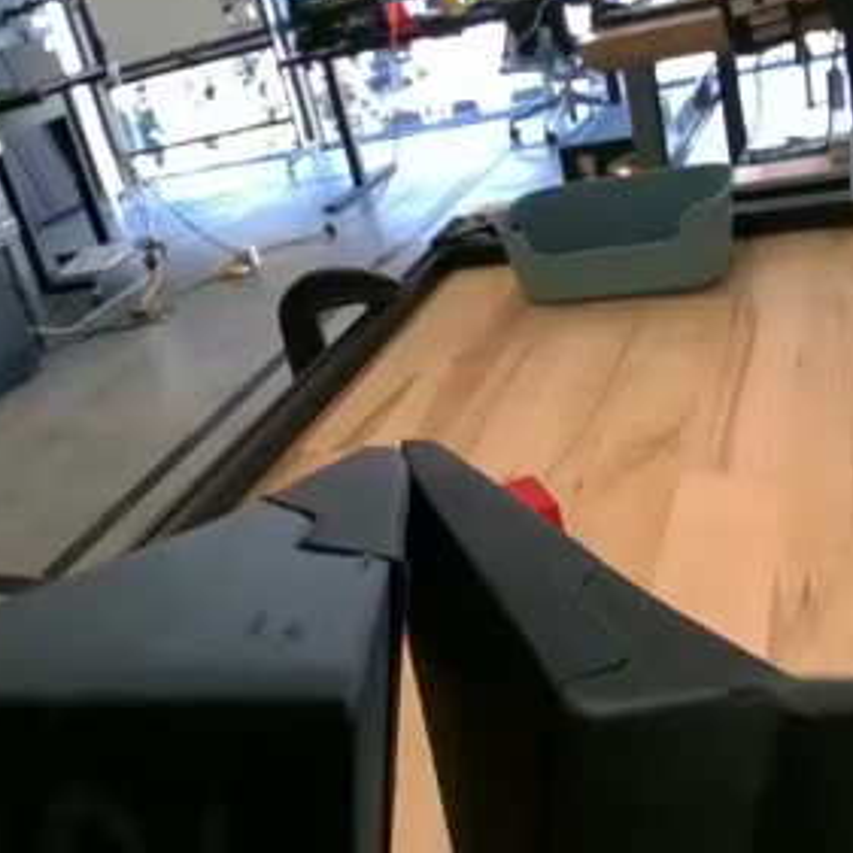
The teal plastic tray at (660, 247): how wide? 14.3 centimeters
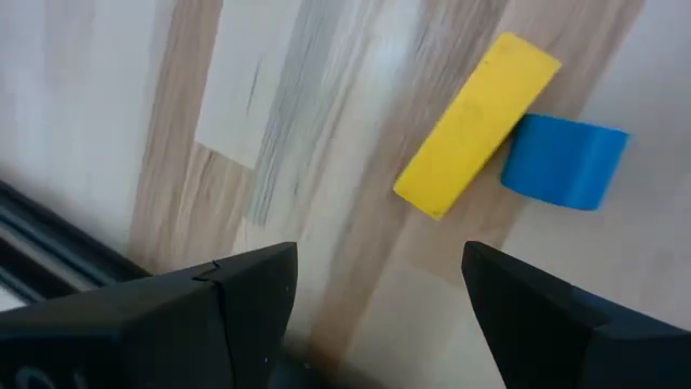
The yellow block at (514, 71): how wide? 2.6 centimeters
